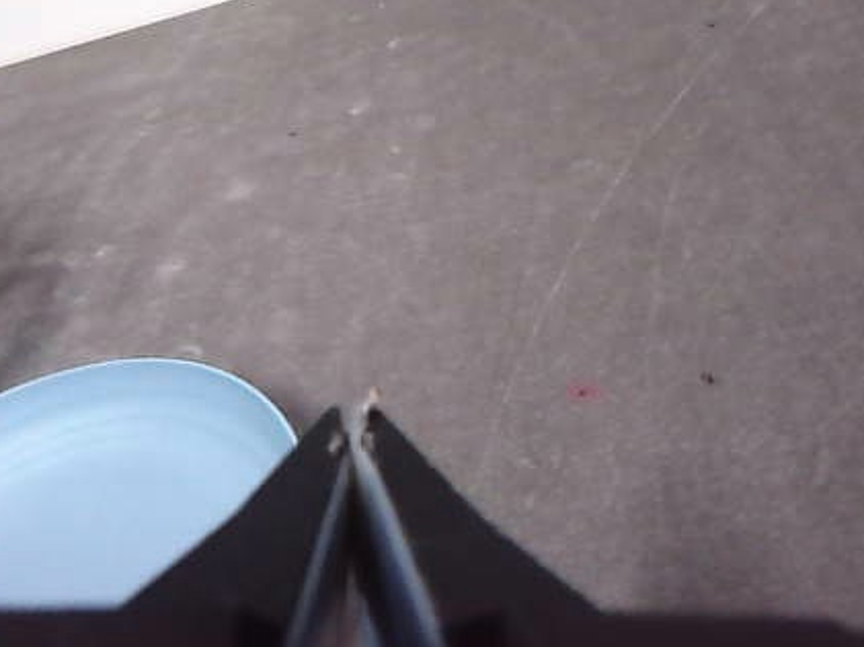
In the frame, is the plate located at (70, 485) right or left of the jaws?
Left
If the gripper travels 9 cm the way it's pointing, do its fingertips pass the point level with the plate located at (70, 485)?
No
